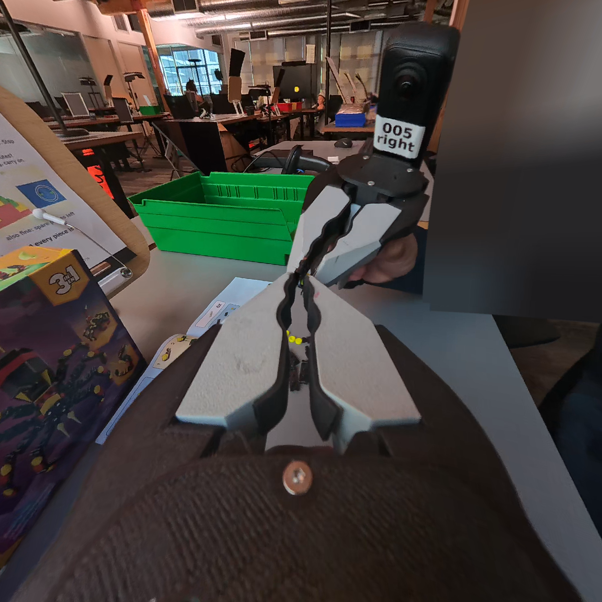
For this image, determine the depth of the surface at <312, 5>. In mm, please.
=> 4922mm
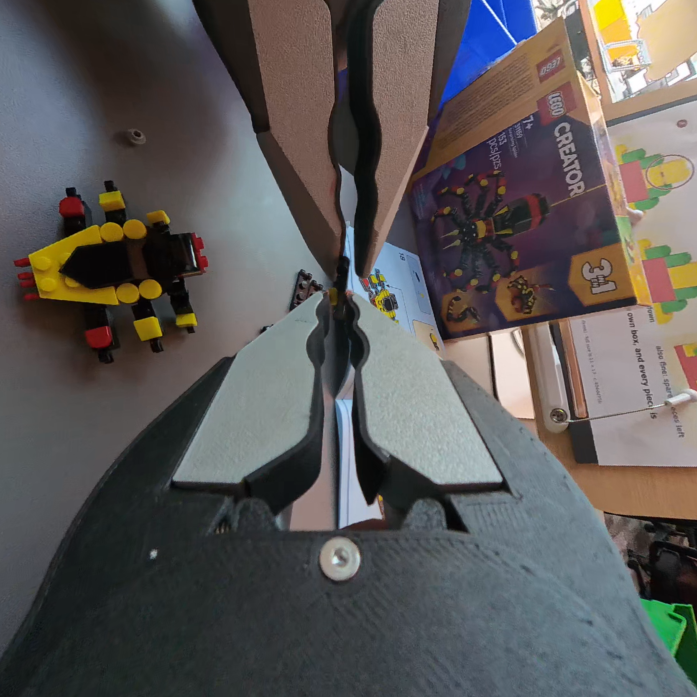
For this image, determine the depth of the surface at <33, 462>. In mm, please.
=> 124mm
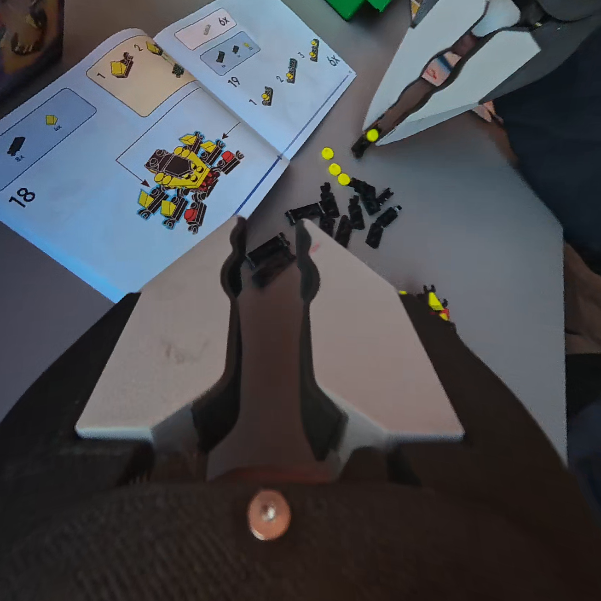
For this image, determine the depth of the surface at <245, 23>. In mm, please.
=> 230mm
